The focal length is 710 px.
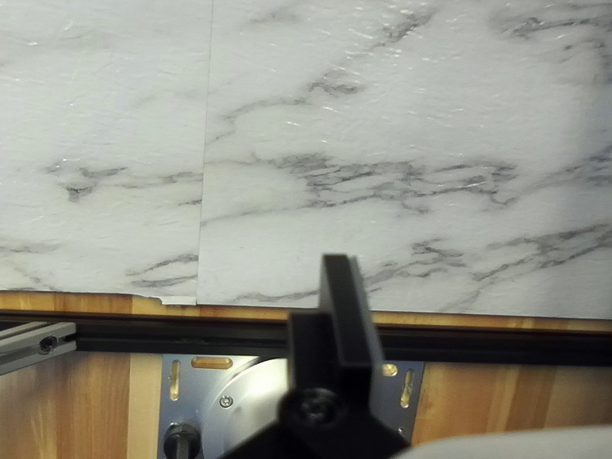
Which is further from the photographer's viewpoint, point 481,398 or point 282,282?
point 481,398

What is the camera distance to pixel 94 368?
18.89 inches

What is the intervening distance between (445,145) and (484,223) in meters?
0.063

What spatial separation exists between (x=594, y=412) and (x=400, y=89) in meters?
0.297

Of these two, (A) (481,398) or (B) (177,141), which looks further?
(A) (481,398)

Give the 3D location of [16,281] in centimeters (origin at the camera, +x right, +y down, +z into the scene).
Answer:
(-18.9, 3.4, 45.1)

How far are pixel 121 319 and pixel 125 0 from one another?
204mm

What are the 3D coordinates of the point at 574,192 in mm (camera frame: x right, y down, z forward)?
(183, -25, 501)

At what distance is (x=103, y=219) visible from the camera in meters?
0.449

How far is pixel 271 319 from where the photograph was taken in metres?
0.490

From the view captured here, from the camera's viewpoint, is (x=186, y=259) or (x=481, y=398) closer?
(x=186, y=259)

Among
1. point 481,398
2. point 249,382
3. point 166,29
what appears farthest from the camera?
point 481,398

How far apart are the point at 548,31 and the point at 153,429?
37.7cm

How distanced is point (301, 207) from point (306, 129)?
0.051 meters

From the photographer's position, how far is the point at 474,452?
0.247ft

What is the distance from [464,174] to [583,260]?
11.4 centimetres

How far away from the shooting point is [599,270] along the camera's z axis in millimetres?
522

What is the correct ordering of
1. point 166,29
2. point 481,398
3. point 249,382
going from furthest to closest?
point 481,398
point 249,382
point 166,29

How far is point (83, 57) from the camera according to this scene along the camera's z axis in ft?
1.380

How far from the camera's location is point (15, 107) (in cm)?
42.1

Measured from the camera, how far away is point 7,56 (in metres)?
0.413

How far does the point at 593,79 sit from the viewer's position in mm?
480

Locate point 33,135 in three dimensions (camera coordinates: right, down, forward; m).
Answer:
(-0.167, -0.058, 0.428)
